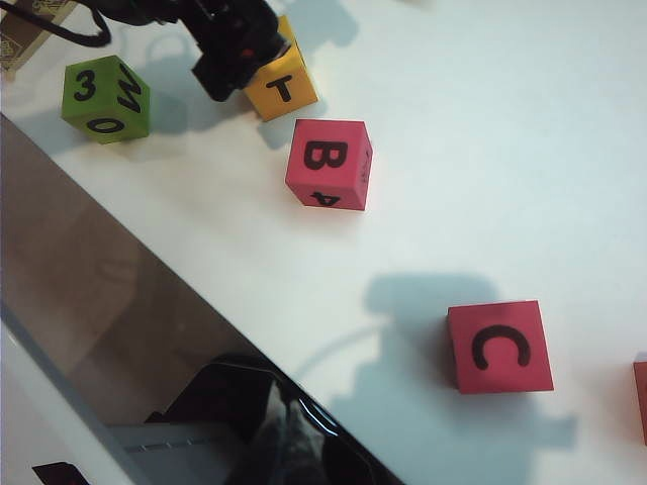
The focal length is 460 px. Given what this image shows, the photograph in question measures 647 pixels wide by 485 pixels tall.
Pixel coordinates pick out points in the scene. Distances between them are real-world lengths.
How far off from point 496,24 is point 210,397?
2.891 ft

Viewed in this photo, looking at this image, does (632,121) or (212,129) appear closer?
(632,121)

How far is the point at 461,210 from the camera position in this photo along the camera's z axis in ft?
1.127

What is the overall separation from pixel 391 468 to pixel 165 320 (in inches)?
38.86

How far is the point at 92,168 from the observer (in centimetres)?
42.8

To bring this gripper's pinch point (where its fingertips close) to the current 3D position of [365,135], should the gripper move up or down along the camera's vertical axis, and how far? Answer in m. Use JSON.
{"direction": "up", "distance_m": 0.113}

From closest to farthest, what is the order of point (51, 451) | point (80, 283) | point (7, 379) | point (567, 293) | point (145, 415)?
point (567, 293) < point (51, 451) < point (7, 379) < point (145, 415) < point (80, 283)

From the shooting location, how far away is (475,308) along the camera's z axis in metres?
0.276

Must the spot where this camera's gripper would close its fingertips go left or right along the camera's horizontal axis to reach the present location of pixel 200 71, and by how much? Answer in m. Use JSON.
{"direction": "left", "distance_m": 0.067}

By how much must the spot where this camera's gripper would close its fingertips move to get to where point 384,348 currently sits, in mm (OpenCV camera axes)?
(49, 40, 235)

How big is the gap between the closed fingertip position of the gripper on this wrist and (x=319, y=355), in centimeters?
24.8

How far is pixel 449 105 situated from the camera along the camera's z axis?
1.204 feet

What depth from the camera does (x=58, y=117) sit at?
45.3cm

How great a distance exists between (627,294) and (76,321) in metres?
1.288

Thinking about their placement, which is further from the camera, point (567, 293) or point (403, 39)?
point (403, 39)

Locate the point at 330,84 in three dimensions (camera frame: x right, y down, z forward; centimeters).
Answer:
(0.1, -13.5, 39.6)

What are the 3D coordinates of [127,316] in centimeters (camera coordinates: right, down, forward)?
(-52.6, 19.8, 120.7)

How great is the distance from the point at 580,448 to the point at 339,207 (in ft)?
0.750

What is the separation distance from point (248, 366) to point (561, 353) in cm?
79.7

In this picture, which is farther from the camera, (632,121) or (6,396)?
(6,396)

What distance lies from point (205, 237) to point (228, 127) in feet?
0.332

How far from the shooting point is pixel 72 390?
40.4 cm

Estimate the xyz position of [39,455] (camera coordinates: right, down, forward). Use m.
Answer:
(-0.234, 0.174, 0.372)

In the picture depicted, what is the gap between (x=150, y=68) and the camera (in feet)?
1.455

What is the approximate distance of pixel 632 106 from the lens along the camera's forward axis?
1.100 ft

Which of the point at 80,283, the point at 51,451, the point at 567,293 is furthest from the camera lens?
the point at 80,283

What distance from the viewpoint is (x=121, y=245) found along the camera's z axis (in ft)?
4.134
